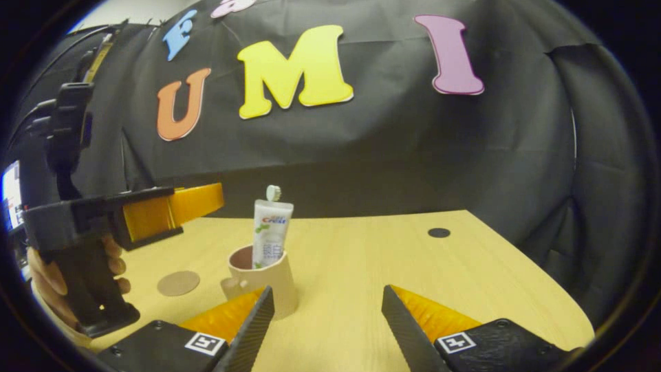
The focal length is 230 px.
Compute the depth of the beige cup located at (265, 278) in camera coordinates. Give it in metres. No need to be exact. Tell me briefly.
Somewhere near 0.22 meters.

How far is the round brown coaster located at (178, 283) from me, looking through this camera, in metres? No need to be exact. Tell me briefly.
That's 0.30 meters.

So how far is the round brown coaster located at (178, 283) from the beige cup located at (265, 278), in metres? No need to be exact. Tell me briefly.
Somewhere around 0.25 meters.

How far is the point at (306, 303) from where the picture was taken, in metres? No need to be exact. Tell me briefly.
The camera is 0.27 meters from the point at (306, 303).

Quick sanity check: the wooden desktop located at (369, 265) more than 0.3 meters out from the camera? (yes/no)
yes

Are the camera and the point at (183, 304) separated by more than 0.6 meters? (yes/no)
no

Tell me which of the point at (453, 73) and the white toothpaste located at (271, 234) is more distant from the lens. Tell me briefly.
I think the point at (453, 73).

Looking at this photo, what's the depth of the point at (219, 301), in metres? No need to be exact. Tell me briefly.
That's 0.27 meters.

